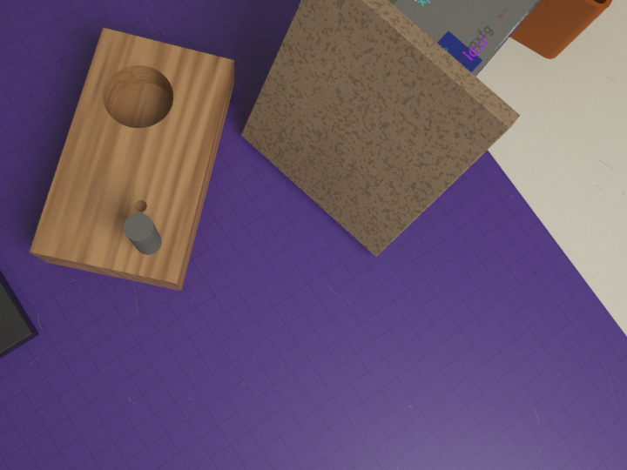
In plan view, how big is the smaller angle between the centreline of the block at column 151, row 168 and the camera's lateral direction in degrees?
79 deg.
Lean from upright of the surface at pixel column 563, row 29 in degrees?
0 deg.
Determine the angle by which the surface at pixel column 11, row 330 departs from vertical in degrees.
90 deg.
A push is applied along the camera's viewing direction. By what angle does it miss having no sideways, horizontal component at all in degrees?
15 deg.
